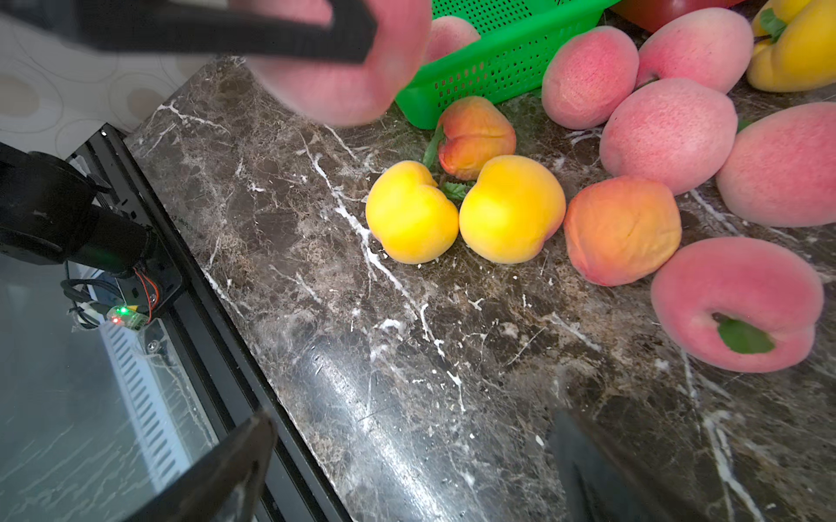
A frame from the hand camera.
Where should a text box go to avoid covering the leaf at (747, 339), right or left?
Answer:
left
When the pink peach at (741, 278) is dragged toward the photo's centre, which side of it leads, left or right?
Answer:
left
